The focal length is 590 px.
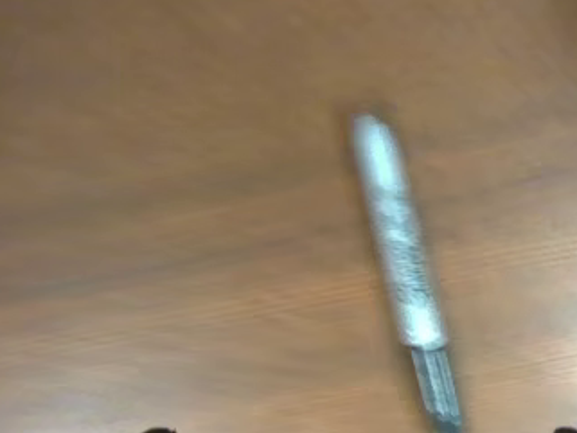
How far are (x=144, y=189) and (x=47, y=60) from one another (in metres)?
0.053

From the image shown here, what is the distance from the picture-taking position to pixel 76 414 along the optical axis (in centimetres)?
23.3

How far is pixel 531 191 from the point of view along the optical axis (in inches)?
8.34

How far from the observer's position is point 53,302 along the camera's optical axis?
22.7 centimetres

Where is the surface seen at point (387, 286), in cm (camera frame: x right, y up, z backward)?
(3.8, -2.7, -22.0)

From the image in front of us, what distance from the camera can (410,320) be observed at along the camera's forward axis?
0.221m

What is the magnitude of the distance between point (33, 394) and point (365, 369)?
12.7cm

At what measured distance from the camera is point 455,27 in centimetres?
20.5

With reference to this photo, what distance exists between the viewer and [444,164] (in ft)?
0.696

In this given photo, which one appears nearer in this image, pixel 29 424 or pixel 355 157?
pixel 355 157

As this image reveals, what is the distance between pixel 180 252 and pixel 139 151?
0.039m

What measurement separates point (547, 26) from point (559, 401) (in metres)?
0.148

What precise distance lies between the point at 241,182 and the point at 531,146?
0.353 ft

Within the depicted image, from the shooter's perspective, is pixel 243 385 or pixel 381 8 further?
pixel 243 385

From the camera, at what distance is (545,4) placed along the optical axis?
20.2 centimetres

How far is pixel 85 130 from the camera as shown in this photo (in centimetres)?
21.7

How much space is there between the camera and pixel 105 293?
22.6cm

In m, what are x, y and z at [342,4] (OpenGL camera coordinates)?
(0.019, 0.073, -0.206)

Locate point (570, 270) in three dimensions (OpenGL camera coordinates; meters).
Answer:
(0.110, -0.021, -0.215)

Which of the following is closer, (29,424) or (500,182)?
(500,182)

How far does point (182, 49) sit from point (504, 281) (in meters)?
0.145
